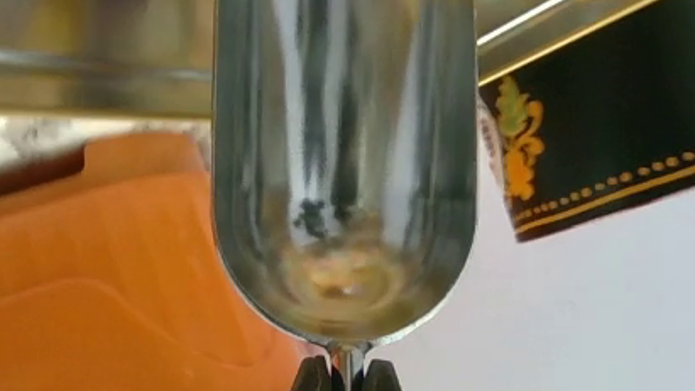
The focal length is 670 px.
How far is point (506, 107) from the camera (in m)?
0.226
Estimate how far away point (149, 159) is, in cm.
32.8
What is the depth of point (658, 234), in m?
0.466
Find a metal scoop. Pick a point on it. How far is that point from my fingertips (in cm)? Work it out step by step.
Where the fingertips would meet: at (356, 371), depth ≈ 14.9 cm
Metal scoop: at (366, 105), depth ≈ 12.2 cm
Forward = object depth - fingertip depth = 12.2 - 14.9 = -2.7 cm
Right of the fingertips ≈ 0.3 cm
Down from the fingertips ≈ -5.2 cm
Straight-line distance = sqrt(forward^2 + right^2 + down^2) = sqrt((-2.7)^2 + 0.3^2 + (-5.2)^2) = 5.9 cm
